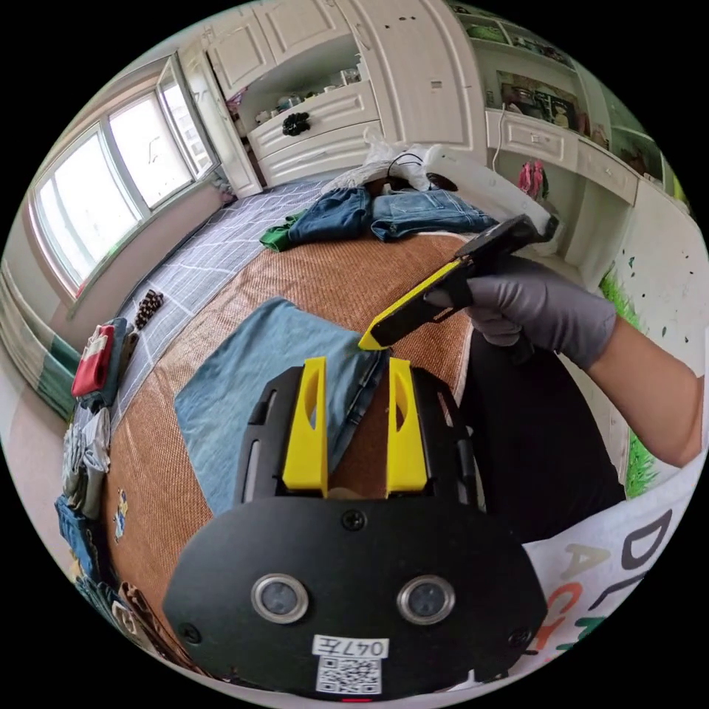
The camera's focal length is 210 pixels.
Of the point at (201, 230) and the point at (354, 282), the lower depth value goes to the point at (354, 282).
Of the point at (343, 186) and the point at (187, 351), the camera is closer to the point at (187, 351).
The distance between the lens and the point at (237, 249) is 1.148 metres.
From the viewpoint of this photo, the point at (255, 354) is 0.521 metres away.
The distance between the lens and the point at (335, 253) is 0.770 metres.
The point at (343, 186) and the point at (237, 249) are 0.800 metres apart.
